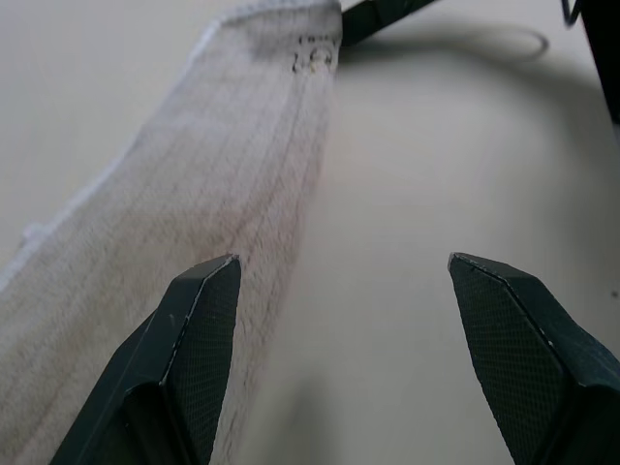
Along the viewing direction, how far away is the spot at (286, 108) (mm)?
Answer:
Estimated at 229 millimetres.
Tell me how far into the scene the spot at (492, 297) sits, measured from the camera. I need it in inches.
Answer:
Maybe 3.1 inches.
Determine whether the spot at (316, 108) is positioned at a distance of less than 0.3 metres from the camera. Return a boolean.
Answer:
true
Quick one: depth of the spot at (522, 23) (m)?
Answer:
It's 0.326 metres away.
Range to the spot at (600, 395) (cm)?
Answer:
Depth: 5.5 centimetres.
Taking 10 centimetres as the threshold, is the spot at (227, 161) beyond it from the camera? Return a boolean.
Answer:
true
